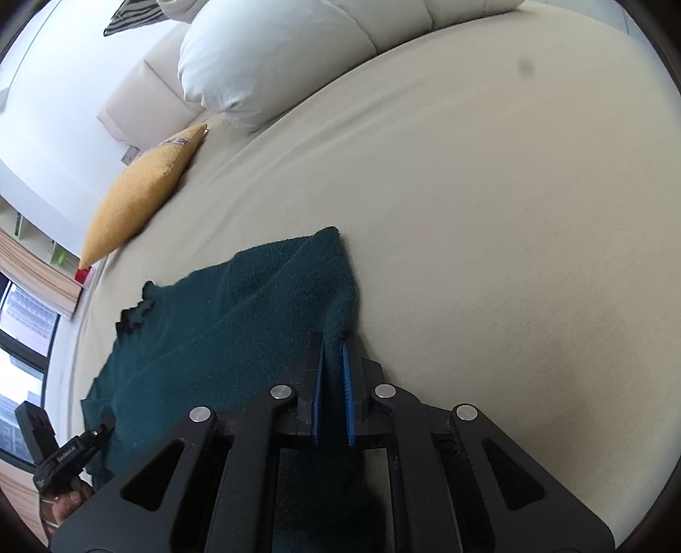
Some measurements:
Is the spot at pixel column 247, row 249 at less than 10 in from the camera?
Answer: Yes.
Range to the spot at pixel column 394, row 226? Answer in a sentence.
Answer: It's roughly 5.5 in from the lens.
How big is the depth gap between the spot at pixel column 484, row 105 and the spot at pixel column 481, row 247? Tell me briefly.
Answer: Approximately 1.4 in.
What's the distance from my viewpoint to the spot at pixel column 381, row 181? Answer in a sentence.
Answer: I'd estimate 6.2 in.
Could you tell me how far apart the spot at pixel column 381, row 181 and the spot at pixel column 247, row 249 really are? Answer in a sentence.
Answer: My estimate is 4.3 in.
